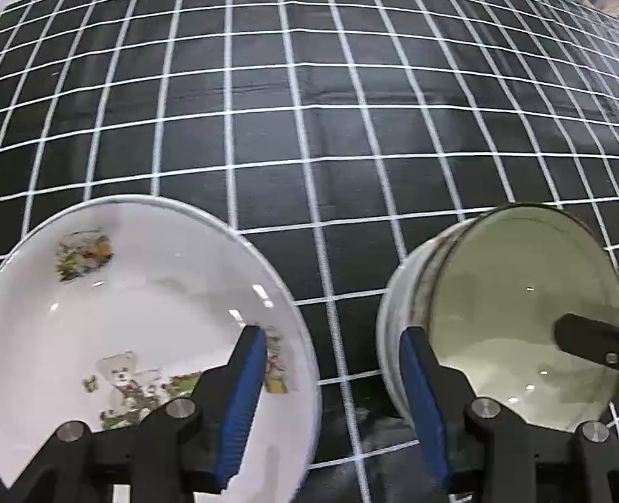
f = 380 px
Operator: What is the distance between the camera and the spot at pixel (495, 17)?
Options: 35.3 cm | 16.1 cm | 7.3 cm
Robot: 35.3 cm
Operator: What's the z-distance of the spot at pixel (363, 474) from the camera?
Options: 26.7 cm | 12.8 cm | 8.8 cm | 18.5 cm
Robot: 18.5 cm
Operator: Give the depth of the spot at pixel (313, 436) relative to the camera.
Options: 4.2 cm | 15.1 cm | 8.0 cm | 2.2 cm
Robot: 15.1 cm
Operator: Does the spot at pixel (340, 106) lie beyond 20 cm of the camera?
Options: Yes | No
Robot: Yes
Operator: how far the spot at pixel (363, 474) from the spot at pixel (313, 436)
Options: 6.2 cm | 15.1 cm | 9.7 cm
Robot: 6.2 cm
